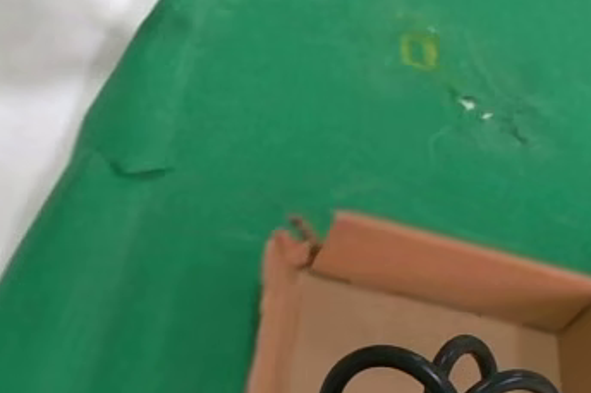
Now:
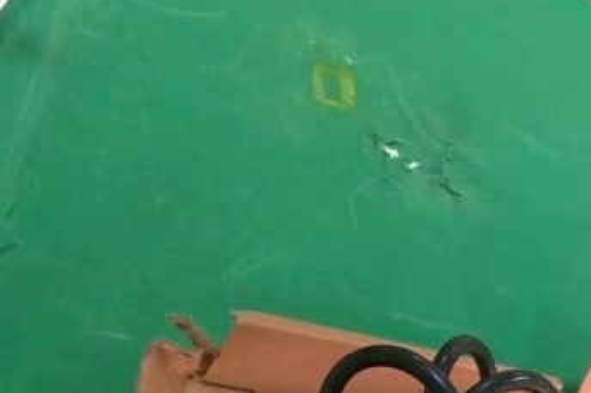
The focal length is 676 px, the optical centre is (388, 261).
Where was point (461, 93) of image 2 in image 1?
[533, 55]
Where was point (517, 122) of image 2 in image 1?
[587, 80]
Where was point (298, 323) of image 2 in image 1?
[382, 221]
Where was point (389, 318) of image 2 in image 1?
[461, 237]
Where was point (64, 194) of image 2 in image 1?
[207, 134]
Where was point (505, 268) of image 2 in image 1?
[568, 202]
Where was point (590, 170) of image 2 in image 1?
out of view
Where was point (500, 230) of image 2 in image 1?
[565, 171]
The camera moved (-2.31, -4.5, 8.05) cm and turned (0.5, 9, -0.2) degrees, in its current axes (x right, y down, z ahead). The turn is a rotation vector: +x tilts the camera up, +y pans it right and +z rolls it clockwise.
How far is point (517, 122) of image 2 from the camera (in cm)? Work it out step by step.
Same point in image 1: (587, 80)
Lens distortion: small
With the camera's turn undone = (587, 80) rotated by (-0.5, -9, 0.2) degrees = (476, 93)
Parallax in x = 476 - 517 = -41 px
Pixels from centre = 476 - 388 = 88 px
Depth = (focal length · move right - pixels from centre · move ahead) / parallax = (676 · (-2.31) - 88 · 8.05) / (-41) = (-1561.56 - 708.4) / (-41) = -2269.96 / (-41) = 55.4 cm
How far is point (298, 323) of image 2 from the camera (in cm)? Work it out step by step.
Same point in image 1: (382, 221)
Lens distortion: small
With the camera's turn undone = (382, 221) rotated by (-0.5, -9, 0.2) degrees = (275, 226)
Parallax in y = 226 - 323 = -97 px
Pixels from centre = 226 - 261 = -35 px
Depth = (focal length · move down - pixels from centre · move ahead) / parallax = (676 · (-4.5) - (-35) · 8.05) / (-97) = (-3042 - (-281.75)) / (-97) = -2760.25 / (-97) = 28.5 cm
